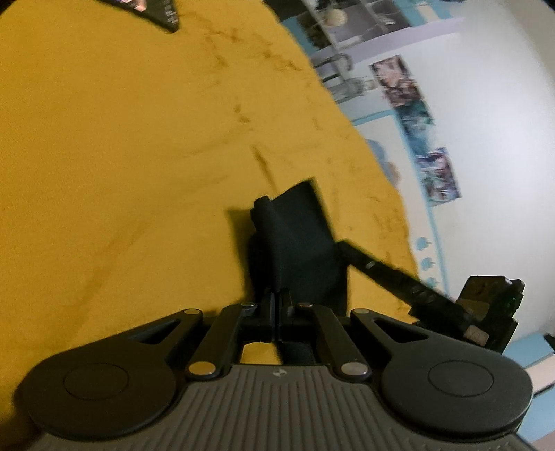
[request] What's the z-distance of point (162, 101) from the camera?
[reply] around 0.139 meters
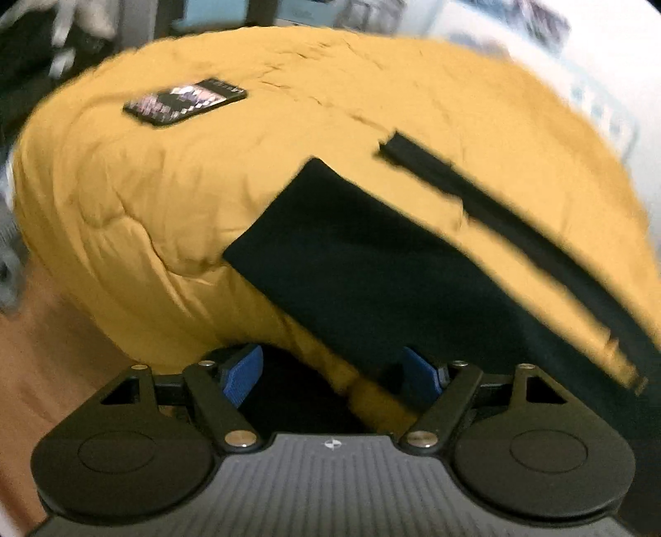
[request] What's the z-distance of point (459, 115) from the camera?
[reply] around 0.635 meters
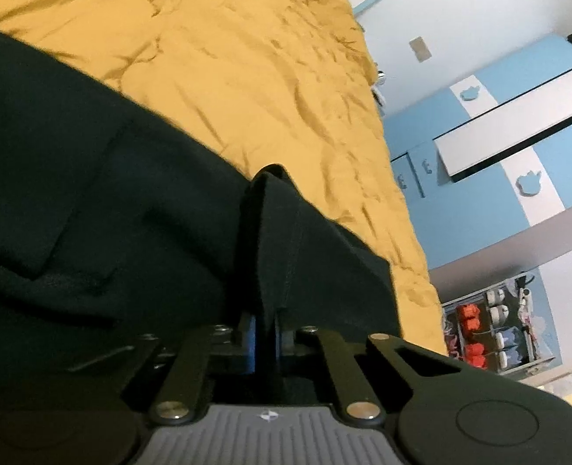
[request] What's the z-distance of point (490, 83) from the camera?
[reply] around 1.655 meters
